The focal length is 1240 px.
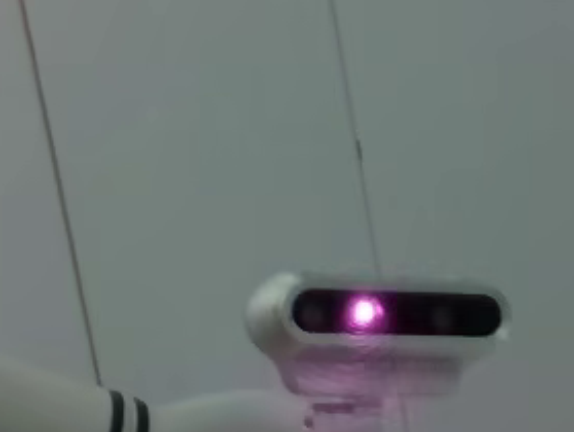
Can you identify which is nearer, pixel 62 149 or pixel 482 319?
pixel 482 319

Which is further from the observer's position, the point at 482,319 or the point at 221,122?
the point at 221,122

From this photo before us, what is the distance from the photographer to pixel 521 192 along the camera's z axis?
127.8 cm

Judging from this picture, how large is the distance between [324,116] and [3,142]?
0.338 m

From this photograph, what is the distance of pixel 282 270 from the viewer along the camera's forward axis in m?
1.308

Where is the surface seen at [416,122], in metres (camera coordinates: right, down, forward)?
(0.134, -0.097, 1.291)

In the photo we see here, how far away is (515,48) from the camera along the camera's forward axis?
1277 mm

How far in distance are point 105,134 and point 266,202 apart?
18.2cm

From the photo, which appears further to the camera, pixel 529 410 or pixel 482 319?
pixel 529 410

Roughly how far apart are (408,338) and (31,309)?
877mm

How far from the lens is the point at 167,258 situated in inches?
51.95

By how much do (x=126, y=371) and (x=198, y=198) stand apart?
200 millimetres

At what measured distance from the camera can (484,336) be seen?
0.524 metres

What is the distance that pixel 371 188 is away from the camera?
1296 mm

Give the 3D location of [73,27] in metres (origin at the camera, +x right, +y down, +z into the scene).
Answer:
(-0.221, -0.195, 1.328)

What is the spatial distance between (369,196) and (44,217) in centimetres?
34.3

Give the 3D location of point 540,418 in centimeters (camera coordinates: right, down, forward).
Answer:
(26.5, 21.2, 128.2)

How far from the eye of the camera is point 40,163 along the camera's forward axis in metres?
1.330

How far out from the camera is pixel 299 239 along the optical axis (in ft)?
4.281

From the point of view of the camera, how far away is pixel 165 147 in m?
1.319

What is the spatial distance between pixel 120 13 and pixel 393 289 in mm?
866
